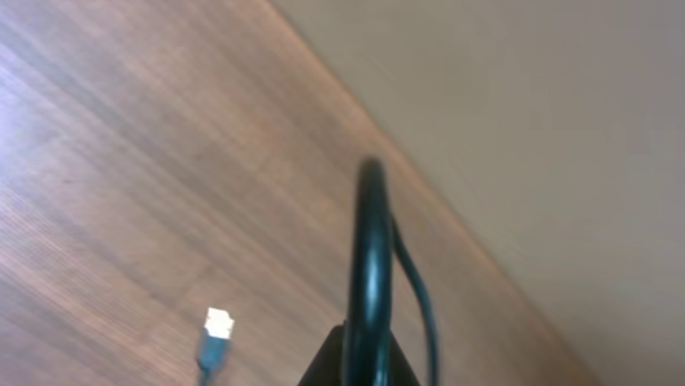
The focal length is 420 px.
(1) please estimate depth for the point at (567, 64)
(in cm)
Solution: 39.1
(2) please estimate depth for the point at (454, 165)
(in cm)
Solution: 55.5
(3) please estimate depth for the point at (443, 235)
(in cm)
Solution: 58.9
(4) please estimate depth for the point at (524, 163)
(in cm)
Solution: 49.6
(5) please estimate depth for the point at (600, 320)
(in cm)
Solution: 63.0
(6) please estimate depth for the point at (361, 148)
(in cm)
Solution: 54.2
